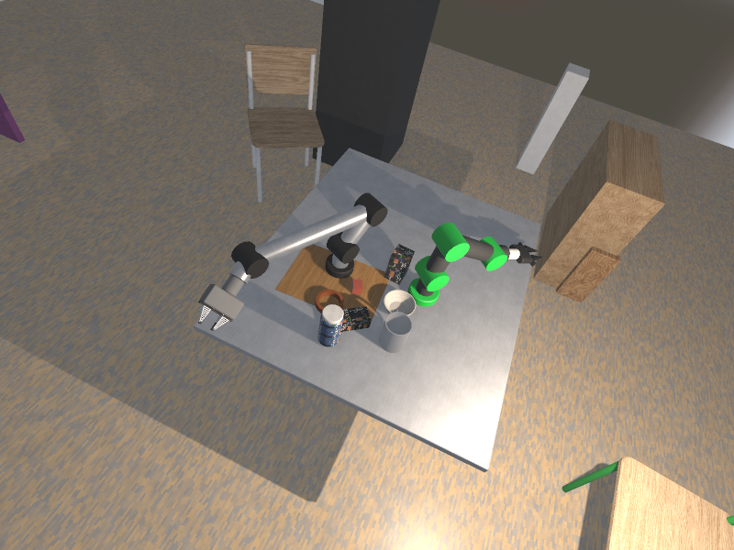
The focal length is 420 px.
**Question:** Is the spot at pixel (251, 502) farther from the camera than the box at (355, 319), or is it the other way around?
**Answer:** spot at pixel (251, 502)

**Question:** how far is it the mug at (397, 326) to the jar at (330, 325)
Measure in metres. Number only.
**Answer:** 0.27

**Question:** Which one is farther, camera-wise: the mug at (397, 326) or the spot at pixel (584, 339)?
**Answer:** spot at pixel (584, 339)

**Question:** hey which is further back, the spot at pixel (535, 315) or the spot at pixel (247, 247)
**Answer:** spot at pixel (535, 315)

